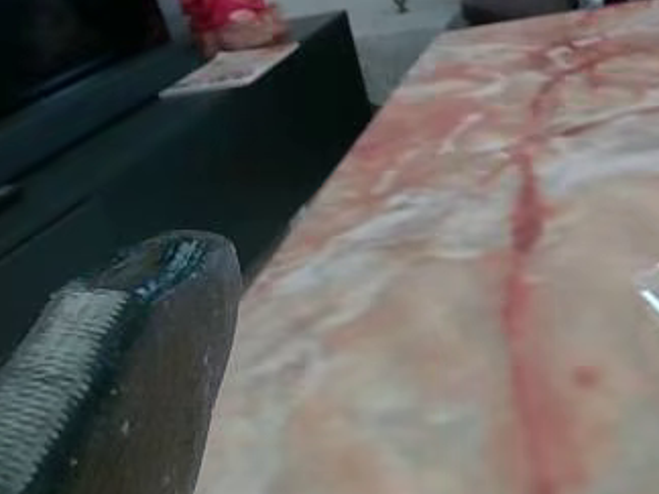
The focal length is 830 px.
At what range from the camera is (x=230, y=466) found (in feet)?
1.089

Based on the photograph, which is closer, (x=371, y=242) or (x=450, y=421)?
(x=450, y=421)

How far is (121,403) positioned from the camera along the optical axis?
69 millimetres

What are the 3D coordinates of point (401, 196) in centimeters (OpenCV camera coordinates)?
(4.8, -3.3, 53.5)

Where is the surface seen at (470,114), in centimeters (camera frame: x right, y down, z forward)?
(11.3, -10.5, 64.3)

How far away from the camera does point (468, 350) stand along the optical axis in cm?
35.8

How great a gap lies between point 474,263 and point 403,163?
0.176 metres

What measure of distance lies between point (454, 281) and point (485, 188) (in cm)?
11.3

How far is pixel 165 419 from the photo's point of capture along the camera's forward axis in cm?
8.1

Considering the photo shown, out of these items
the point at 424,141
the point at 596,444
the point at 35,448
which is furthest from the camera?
the point at 424,141

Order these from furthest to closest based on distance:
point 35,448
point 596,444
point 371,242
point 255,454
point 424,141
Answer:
point 424,141 → point 371,242 → point 255,454 → point 596,444 → point 35,448

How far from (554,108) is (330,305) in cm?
28.3

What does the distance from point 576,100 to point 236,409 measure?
1.261 feet

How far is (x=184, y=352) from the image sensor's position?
8.7cm

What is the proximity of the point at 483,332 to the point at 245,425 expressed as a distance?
110 mm

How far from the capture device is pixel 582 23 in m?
0.810

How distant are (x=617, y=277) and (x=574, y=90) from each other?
30.3cm

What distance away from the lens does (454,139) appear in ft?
1.979

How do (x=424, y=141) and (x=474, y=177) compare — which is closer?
(x=474, y=177)

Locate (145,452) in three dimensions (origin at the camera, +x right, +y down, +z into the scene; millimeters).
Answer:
(-16, 18, 76)

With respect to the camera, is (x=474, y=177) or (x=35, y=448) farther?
(x=474, y=177)

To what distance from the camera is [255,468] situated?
0.326 meters

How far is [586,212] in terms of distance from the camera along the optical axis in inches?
17.34
